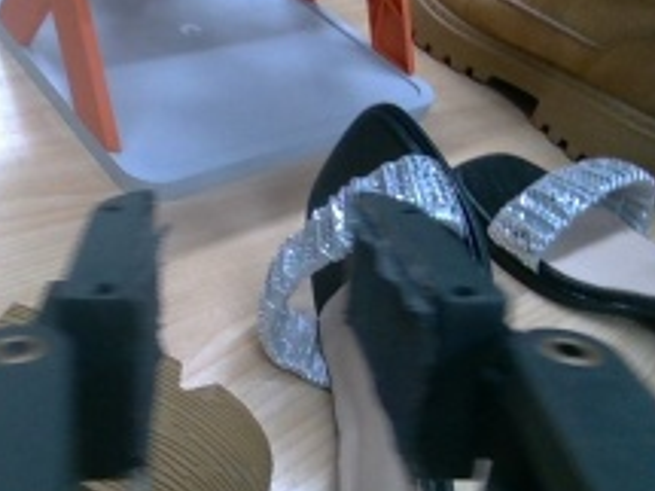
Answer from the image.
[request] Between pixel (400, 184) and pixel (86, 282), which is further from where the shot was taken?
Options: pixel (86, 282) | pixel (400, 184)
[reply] pixel (400, 184)
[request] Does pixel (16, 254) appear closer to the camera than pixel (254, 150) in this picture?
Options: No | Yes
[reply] Yes
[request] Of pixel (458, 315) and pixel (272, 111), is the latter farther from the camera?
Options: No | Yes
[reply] Yes
